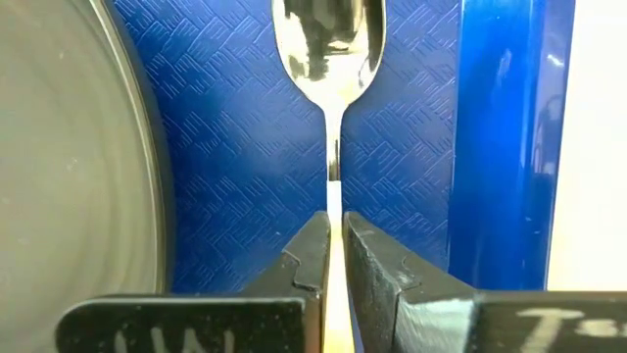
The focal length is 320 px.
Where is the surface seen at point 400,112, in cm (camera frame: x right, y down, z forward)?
(3.2, -2.3, 11.4)

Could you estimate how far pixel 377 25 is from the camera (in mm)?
99

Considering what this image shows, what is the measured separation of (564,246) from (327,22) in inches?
4.78

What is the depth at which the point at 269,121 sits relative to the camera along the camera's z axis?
12.1cm

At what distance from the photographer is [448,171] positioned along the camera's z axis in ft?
0.378

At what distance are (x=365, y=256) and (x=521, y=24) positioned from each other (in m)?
0.088

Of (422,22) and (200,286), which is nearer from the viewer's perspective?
(422,22)

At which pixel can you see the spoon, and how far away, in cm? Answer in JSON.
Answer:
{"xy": [329, 59], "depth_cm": 10.3}

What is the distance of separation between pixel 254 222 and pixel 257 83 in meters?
0.054

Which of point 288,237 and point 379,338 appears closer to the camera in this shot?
point 379,338

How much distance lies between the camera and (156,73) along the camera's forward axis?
0.125 metres

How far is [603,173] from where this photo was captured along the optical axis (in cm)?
11.5

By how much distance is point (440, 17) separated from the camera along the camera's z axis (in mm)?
108

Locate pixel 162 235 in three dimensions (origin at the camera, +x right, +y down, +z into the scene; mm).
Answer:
(-53, 21, 113)

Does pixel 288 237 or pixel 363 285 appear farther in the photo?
pixel 288 237

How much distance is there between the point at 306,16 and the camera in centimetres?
10.2

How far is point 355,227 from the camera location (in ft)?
0.299

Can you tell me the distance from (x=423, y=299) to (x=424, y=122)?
74 mm
